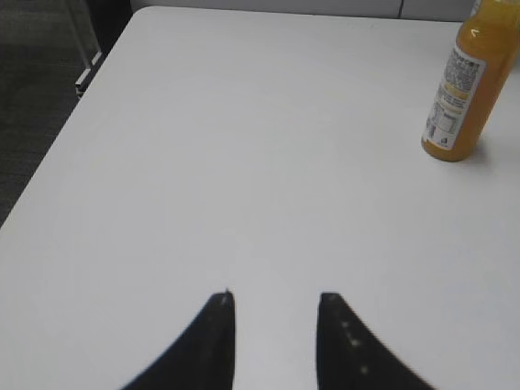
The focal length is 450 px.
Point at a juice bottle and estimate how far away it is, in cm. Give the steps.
Location: (471, 83)
Opposite edges: (446, 65), (504, 86)
Size in the image = sqrt((504 - 446)**2 + (86 - 65)**2) = 62 px
Real size ~ 5.3 cm
Distance from the camera = focal length * real size / size in the image = 450 * 5.3 / 62 = 38.5 cm
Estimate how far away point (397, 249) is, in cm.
40.8
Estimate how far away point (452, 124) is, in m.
0.439
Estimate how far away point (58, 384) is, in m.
0.344
